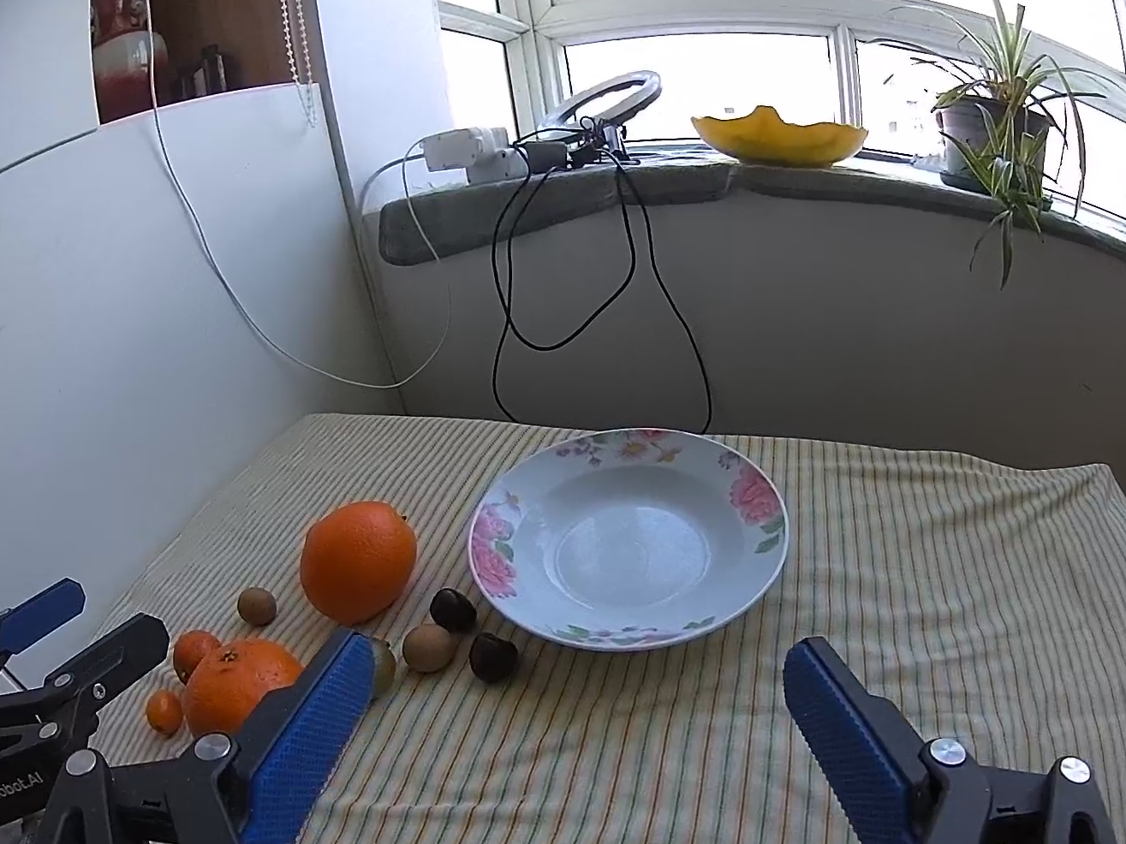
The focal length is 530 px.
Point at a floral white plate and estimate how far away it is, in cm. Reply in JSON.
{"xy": [616, 540], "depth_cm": 30.9}
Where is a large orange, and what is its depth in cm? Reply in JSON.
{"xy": [359, 551], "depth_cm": 26.7}
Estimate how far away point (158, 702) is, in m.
0.22
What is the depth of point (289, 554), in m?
0.35
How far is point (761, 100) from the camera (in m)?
0.90
